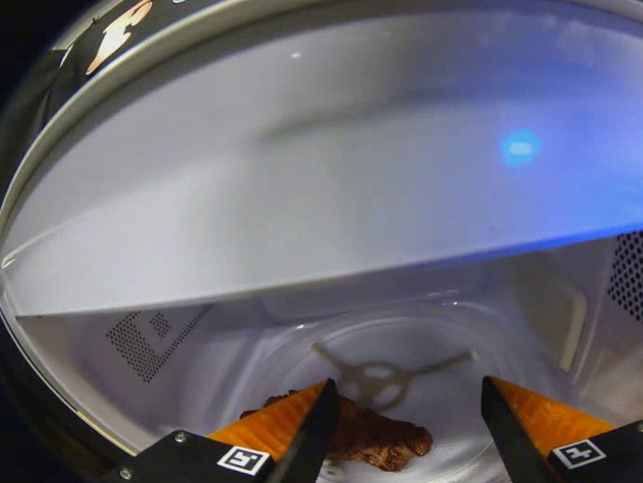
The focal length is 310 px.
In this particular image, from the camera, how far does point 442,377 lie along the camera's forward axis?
195mm

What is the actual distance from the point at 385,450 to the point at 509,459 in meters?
0.088

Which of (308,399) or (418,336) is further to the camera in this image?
(418,336)

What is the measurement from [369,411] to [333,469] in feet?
0.192

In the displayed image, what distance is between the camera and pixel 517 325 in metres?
0.210

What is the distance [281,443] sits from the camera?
8.7 centimetres

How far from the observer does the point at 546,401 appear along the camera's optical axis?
81 millimetres

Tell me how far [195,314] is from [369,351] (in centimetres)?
18.4

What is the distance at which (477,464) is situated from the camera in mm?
110

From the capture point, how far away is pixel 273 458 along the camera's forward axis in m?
0.075

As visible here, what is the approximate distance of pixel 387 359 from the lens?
0.239m

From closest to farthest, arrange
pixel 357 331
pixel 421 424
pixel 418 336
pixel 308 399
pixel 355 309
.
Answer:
pixel 308 399
pixel 421 424
pixel 418 336
pixel 357 331
pixel 355 309

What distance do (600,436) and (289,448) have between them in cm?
11.1

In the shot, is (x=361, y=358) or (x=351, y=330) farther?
(x=351, y=330)

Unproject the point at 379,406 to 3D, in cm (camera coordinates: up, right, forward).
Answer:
(-14.1, 3.6, 18.8)

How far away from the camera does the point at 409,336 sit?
262 mm

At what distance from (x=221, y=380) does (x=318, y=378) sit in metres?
0.103

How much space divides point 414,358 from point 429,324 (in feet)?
0.180

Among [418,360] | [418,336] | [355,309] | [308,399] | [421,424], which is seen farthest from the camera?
[355,309]

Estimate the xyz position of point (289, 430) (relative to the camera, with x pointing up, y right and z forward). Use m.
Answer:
(-0.085, -0.020, 0.098)

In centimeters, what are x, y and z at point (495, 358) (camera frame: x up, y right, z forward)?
(-11.0, 13.6, 19.1)

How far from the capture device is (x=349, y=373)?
0.236 meters

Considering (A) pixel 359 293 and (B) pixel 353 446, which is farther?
(A) pixel 359 293
